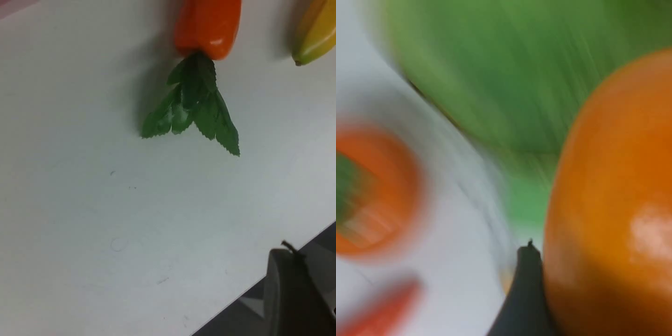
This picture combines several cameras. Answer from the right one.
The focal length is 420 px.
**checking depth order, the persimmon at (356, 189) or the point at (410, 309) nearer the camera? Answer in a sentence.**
Between the persimmon at (356, 189) and the point at (410, 309), the one more in the foreground is the persimmon at (356, 189).

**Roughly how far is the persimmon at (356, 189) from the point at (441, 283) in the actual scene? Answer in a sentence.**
From the persimmon at (356, 189) to the point at (441, 283) it is 95 millimetres.

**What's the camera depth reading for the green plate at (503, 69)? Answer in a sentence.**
The depth of the green plate at (503, 69) is 284 millimetres.

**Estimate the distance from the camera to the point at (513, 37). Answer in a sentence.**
The distance between the lens and the point at (513, 37) is 286 millimetres.

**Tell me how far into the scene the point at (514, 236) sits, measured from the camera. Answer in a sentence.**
The estimated depth of the point at (514, 236) from the camera is 286 millimetres.

